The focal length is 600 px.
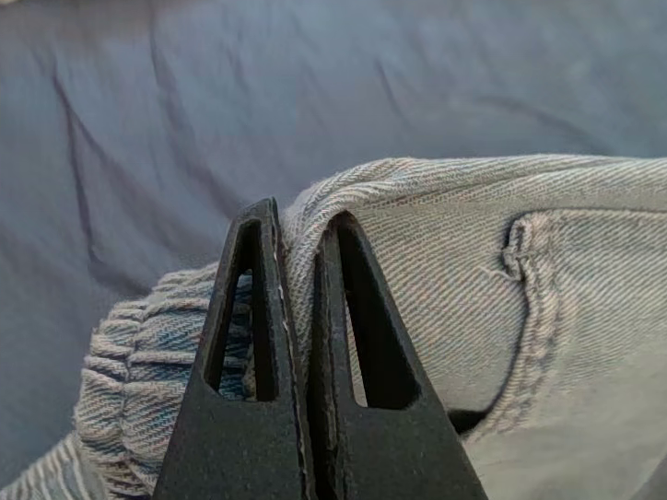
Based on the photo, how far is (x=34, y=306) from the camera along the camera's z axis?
13.44 inches

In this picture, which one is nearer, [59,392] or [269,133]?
[59,392]

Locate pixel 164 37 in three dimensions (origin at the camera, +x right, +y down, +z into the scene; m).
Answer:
(-0.151, -0.191, 0.520)

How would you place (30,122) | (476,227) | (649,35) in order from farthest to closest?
1. (649,35)
2. (30,122)
3. (476,227)

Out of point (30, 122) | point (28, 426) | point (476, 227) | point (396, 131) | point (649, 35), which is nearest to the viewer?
point (476, 227)

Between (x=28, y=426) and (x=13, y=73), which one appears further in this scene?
(x=13, y=73)

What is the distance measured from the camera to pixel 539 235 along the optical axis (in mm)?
182

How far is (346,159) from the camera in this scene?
19.29 inches

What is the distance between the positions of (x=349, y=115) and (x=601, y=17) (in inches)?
15.22

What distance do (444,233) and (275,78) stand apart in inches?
15.37

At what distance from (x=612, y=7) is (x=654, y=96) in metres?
0.155

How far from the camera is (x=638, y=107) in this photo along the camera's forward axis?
64.1 cm

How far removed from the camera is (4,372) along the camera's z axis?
1.033 ft

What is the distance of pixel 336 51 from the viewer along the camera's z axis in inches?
22.68

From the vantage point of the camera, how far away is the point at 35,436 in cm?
30.2

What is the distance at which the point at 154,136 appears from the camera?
0.445 metres

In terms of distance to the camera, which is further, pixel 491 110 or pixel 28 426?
pixel 491 110

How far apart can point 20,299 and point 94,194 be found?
93 millimetres

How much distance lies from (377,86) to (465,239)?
0.411 m

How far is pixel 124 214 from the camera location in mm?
396

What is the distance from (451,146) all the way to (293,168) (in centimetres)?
15.0

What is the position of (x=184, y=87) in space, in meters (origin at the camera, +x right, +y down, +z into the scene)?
(-0.124, -0.136, 0.487)

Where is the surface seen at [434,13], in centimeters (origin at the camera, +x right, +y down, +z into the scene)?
(10.5, -25.2, 65.8)
